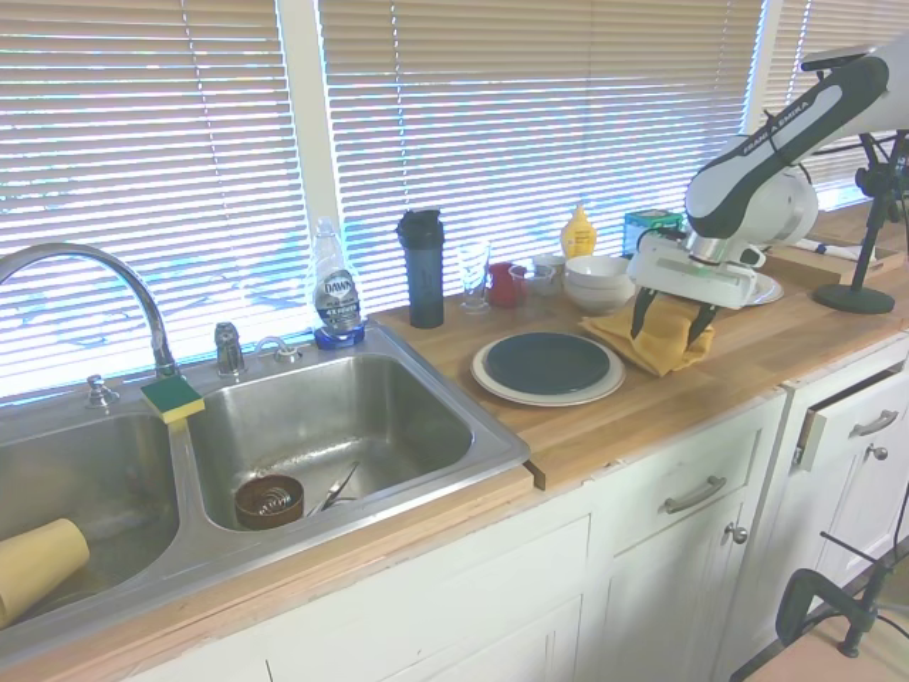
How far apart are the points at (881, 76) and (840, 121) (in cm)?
5.1
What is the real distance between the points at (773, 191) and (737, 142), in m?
0.12
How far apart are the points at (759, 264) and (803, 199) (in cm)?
15.5
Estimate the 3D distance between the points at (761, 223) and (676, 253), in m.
0.16
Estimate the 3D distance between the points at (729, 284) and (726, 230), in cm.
20.6
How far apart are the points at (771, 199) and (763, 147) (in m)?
0.08
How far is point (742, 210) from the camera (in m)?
0.70
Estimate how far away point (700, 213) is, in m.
0.73
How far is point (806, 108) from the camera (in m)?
0.63
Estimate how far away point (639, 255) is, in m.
0.89
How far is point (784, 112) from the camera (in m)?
0.65
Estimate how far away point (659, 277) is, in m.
0.90
